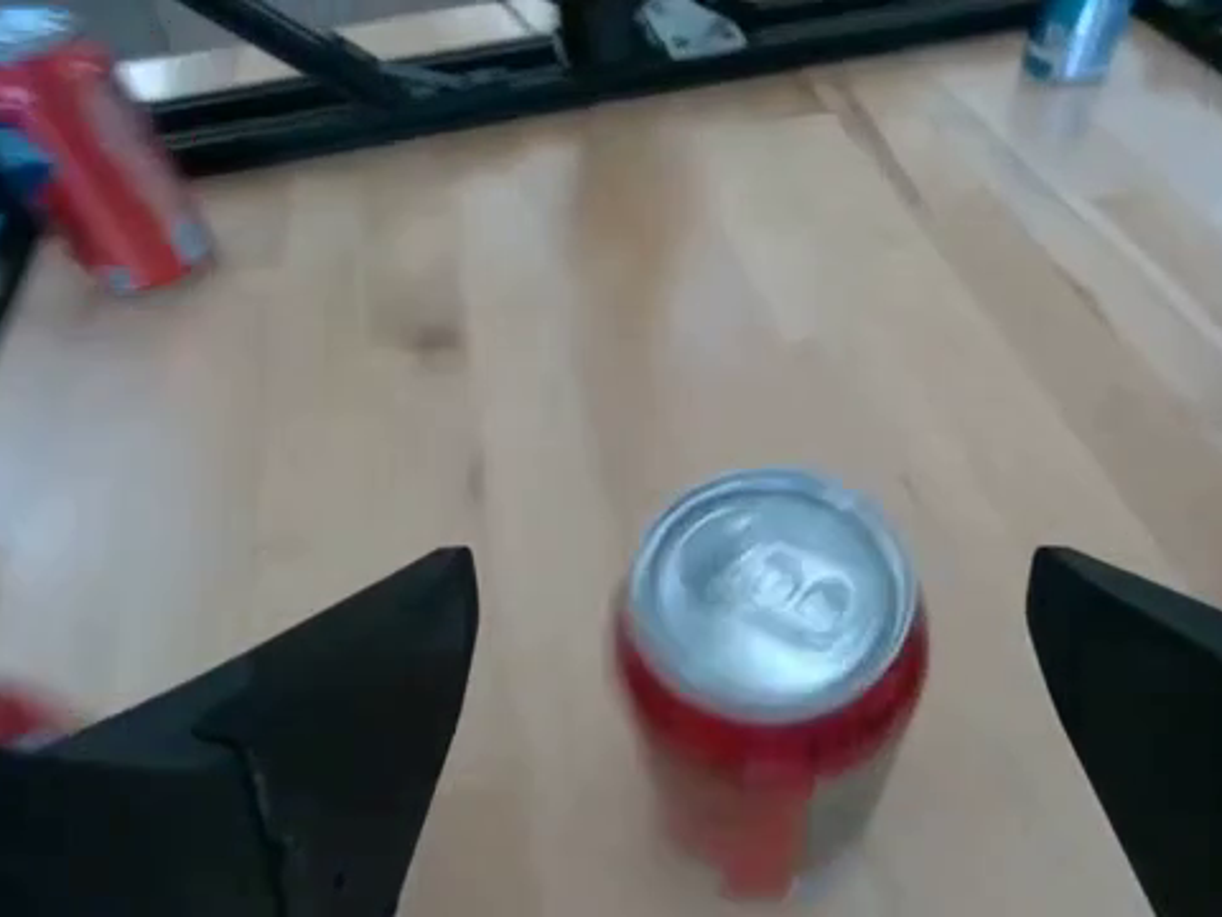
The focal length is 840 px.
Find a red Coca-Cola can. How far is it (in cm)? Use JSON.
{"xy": [49, 113], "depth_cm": 35.7}
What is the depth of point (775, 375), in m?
0.368
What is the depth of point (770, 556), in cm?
16.2
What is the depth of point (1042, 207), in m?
0.437
